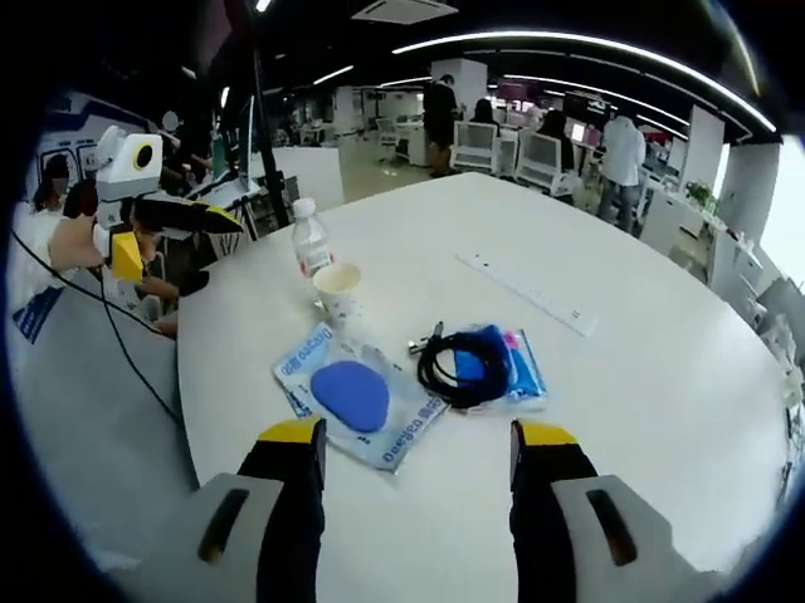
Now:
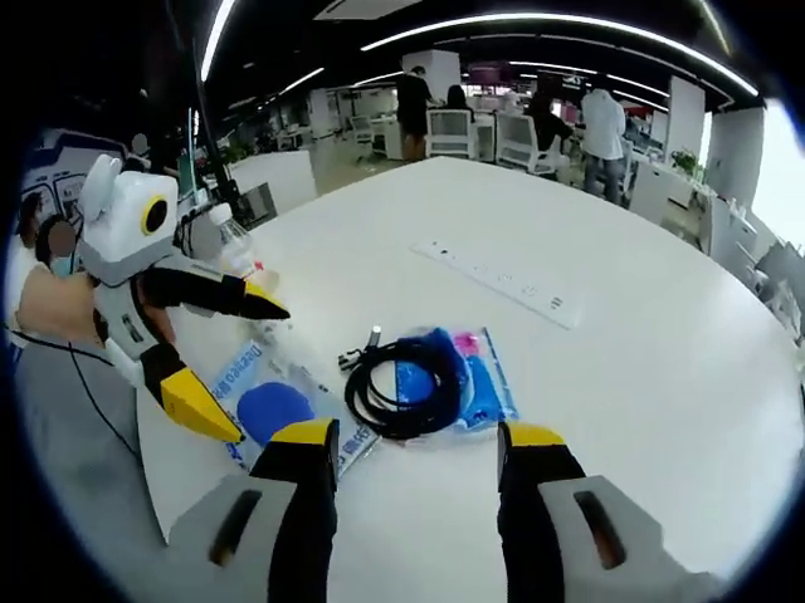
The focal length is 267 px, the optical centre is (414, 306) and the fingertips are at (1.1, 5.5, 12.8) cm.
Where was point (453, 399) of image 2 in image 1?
[501, 379]
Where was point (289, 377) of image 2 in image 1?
[362, 357]
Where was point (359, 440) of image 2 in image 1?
[432, 407]
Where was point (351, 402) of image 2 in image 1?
[422, 378]
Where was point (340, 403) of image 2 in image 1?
[411, 380]
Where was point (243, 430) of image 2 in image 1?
[315, 401]
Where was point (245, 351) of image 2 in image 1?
[317, 333]
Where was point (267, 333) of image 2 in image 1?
[339, 319]
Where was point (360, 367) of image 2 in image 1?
[427, 352]
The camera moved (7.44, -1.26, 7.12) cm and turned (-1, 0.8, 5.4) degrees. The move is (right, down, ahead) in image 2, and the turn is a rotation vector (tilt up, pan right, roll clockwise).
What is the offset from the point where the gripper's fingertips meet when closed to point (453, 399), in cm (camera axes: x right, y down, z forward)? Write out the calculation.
Match in image 1: (501, 379)
Lens distortion: too large to triangulate
Depth by eye ≈ 23.3 cm
Right of the camera ≈ 3.6 cm
Down from the camera ≈ 8.5 cm
From the fingertips = (right, down, depth) - fingertips = (3.6, 8.5, 23.3) - (1.1, 5.5, 12.8) = (2.5, 3.0, 10.5) cm
Between the fingers? no
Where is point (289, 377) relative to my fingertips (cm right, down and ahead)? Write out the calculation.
Match in image 1: (362, 357)
Lens distortion: too large to triangulate
Depth by eye ≈ 26.8 cm
Right of the camera ≈ -13.9 cm
Down from the camera ≈ 8.0 cm
From the fingertips = (right, down, depth) - fingertips = (-13.9, 8.0, 26.8) - (1.1, 5.5, 12.8) = (-15.0, 2.5, 14.0) cm
Between the fingers? no
